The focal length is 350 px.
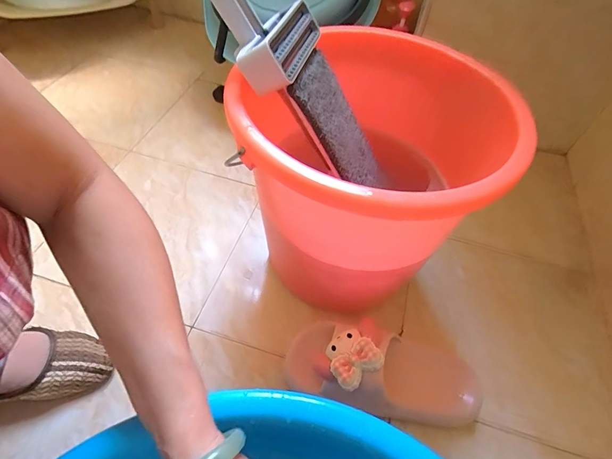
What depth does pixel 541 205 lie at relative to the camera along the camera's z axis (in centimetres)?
66.7

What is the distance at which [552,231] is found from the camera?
655 mm

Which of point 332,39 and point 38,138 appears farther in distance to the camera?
point 332,39

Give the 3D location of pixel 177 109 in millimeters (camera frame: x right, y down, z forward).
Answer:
(-292, -271, 795)

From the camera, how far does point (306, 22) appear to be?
0.39m

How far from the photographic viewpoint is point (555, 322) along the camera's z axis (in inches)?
21.75

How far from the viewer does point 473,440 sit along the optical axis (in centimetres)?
45.1

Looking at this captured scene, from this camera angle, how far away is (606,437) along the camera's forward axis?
460mm

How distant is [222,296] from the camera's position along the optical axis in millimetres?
555

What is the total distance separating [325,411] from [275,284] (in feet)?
0.91

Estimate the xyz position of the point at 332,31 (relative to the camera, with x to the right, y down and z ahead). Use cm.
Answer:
(3.5, -26.0, 45.9)

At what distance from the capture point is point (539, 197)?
0.67m

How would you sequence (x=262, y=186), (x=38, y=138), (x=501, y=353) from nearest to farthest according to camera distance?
(x=38, y=138) < (x=262, y=186) < (x=501, y=353)

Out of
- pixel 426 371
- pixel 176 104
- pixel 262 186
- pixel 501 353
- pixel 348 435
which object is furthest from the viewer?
pixel 176 104

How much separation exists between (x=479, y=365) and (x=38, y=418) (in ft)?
1.92

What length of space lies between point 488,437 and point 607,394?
195 mm

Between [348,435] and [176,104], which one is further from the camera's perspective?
[176,104]

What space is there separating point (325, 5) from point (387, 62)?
45.8cm

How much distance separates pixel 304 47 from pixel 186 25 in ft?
2.70

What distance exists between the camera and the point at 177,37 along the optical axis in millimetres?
1010

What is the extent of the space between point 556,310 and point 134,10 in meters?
1.24

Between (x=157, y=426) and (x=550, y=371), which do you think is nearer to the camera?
(x=157, y=426)

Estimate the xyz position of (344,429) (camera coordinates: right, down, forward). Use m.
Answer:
(0.032, 0.168, 0.294)
